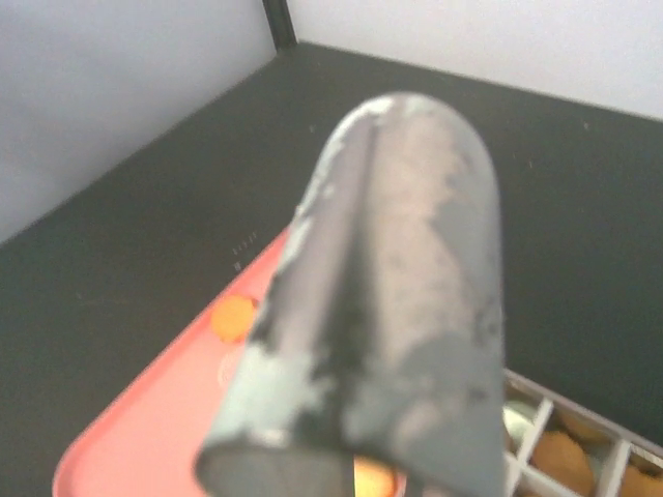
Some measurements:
the spot at (x=415, y=64) depth value: 658 millimetres
estimated 3D distance, the spot at (x=310, y=34) to the spot at (x=231, y=272): 512 millimetres
camera-to-spot at (x=231, y=272) distance: 441 millimetres
the spot at (x=512, y=244) camera range: 398 millimetres
distance camera to the spot at (x=310, y=34): 769 millimetres
range delta the spot at (x=168, y=290) minus the spot at (x=565, y=308): 97 millimetres
the spot at (x=650, y=136) depth (from camera): 457 millimetres
